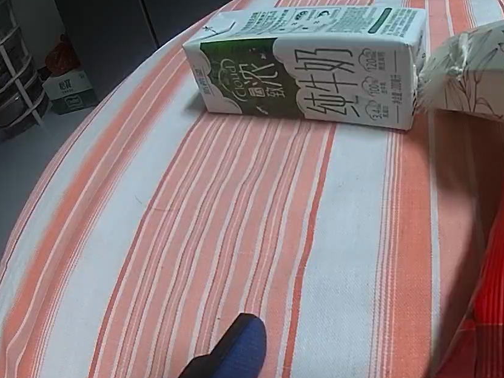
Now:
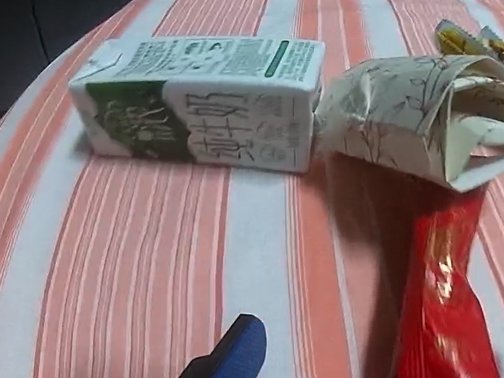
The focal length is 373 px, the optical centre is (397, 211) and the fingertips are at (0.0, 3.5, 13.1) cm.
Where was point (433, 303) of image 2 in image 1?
out of view
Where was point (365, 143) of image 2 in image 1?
[463, 93]
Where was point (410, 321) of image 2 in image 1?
[494, 254]
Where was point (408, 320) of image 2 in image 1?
[492, 253]
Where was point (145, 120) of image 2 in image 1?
[256, 76]
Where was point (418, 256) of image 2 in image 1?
out of view
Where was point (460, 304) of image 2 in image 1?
out of view
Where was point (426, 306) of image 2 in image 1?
out of view
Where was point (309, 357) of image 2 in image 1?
[390, 296]
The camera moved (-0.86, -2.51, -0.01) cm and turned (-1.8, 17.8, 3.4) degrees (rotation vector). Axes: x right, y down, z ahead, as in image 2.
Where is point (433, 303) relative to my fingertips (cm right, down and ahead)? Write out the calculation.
Match in image 1: out of view, so can't triangulate
Estimated depth ≈ 11.3 cm
Right of the camera = (x − centre x) × depth / focal length = (433 − 397) × 11.3 / 373 = 1.1 cm
Down from the camera = (y − centre y) × depth / focal length = (303 − 211) × 11.3 / 373 = 2.8 cm
Offset = (right, down, depth) − fingertips = (1.1, 2.8, 11.3) − (0.0, 3.5, 13.1) = (1.1, -0.7, -1.8) cm
Would closing now pinch that exact spot? maybe
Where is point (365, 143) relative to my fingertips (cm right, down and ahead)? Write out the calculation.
Match in image 1: (463, 93)
Lens distortion: small
Corrected for the turn = (463, 93) rotated by (1.8, -17.8, -3.4) degrees = (339, 80)
Shift in y = 80 − 143 = -63 px
Pixels from centre = 80 − 211 = -131 px
Depth = (focal length × move down − pixels from centre × move ahead) / shift = (373 × (-2.51) − (-131) × (-0.01)) / (-63) = (-936.23 − 1.31) / (-63) = -937.54 / (-63) = 14.9 cm
Right of the camera = (x − centre x) × depth / focal length = (365 − 397) × 14.9 / 373 = -1.3 cm
Down from the camera = (y − centre y) × depth / focal length = (143 − 211) × 14.9 / 373 = -2.7 cm
Offset = (right, down, depth) − fingertips = (-1.3, -2.7, 14.9) − (0.0, 3.5, 13.1) = (-1.3, -6.2, 1.8) cm
Would closing now pinch that exact spot? no
